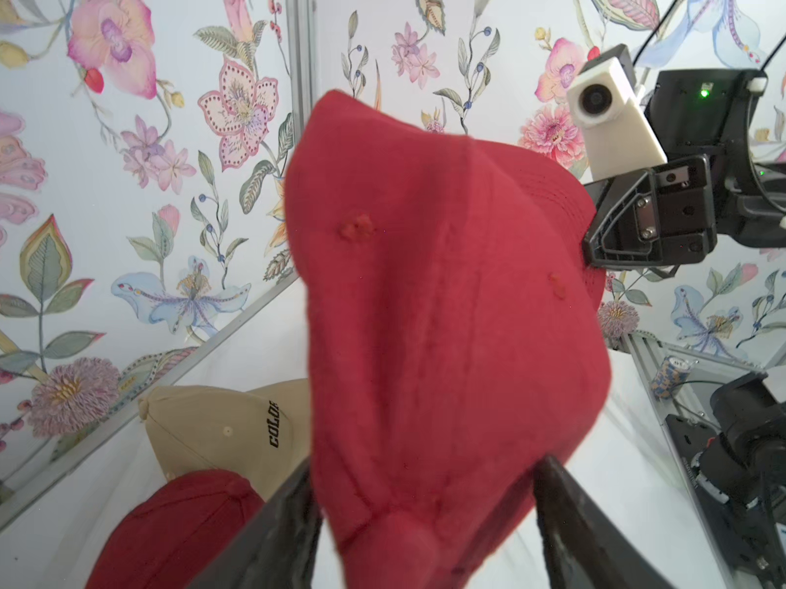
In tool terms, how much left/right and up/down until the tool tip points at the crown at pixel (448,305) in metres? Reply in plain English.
0.004 m to the right and 0.050 m up should do it.
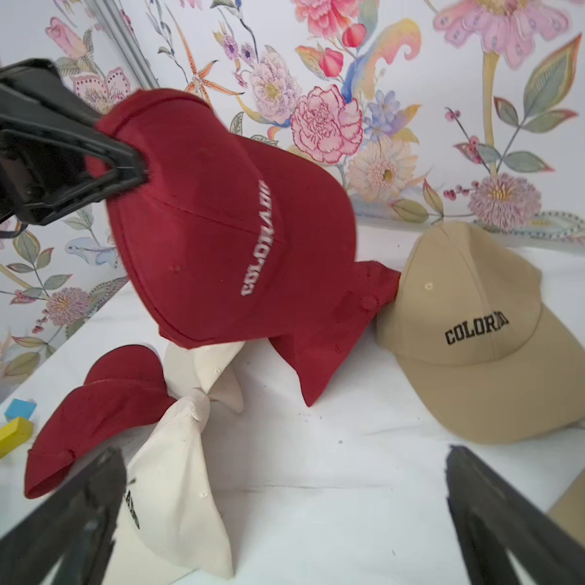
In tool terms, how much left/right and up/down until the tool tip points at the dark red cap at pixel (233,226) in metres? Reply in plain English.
0.029 m to the left and 0.033 m up should do it.
